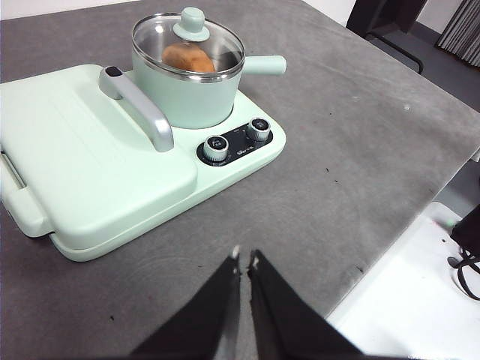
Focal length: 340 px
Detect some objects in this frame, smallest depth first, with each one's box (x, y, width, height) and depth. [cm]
- mint green electric cooker: [0, 8, 286, 253], 37.9 cm
- mint green pot: [132, 10, 154, 119], 45.6 cm
- glass pot lid: [132, 8, 113, 74], 48.1 cm

